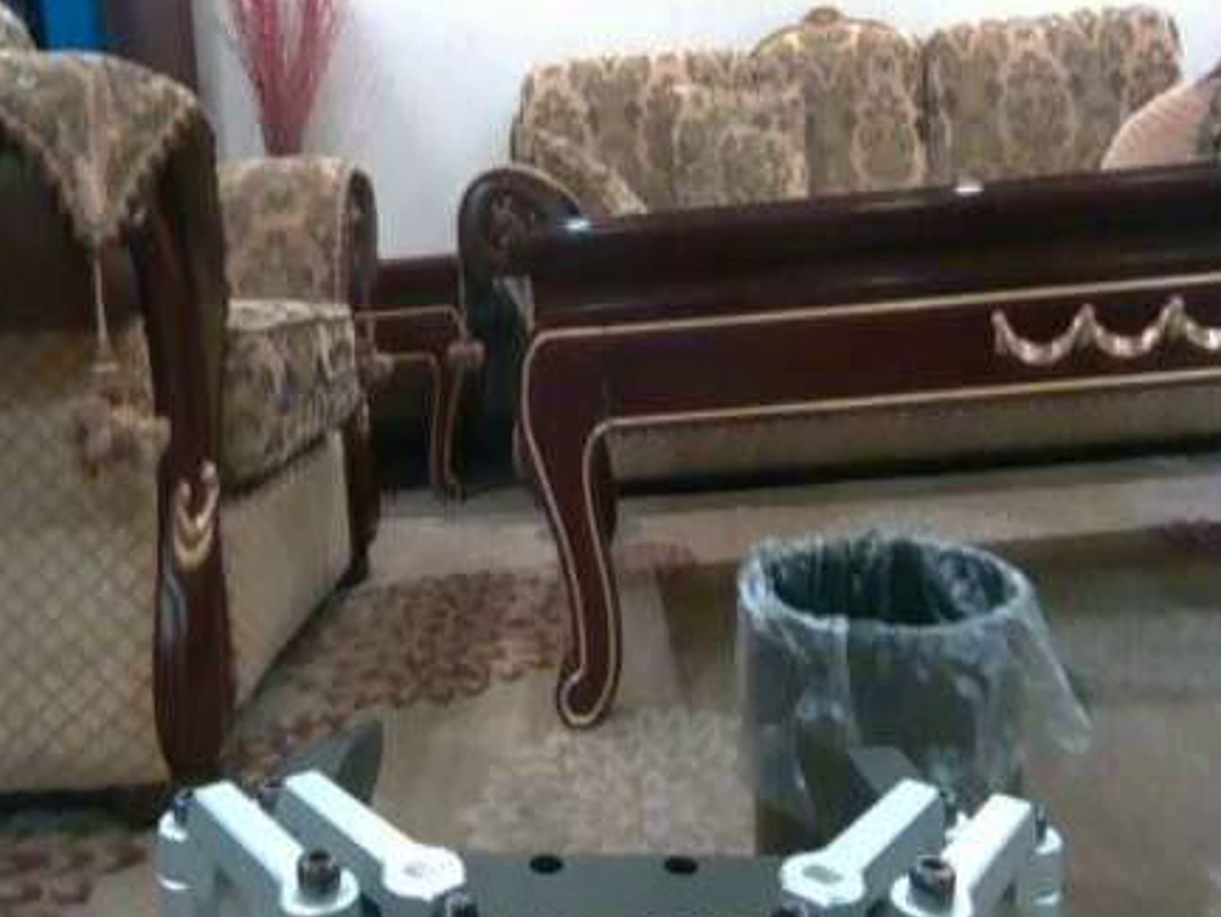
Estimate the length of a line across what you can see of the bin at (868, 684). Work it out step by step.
Physical span ≈ 23.5 cm
Edge pixels: (745, 701), (1060, 659)
Span in pixels = √((1060 - 745)² + (701 - 659)²) = 318 px
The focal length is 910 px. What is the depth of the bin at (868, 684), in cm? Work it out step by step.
Distance from the camera = focal length · physical span / span in pixels = 910 · 23.5 / 318 = 67.2 cm
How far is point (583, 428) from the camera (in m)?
1.181
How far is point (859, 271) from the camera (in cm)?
114.1
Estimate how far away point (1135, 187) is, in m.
1.081
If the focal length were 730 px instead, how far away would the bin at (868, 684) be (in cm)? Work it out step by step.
Distance from the camera = focal length · physical span / span in pixels = 730 · 23.5 / 318 = 53.9 cm
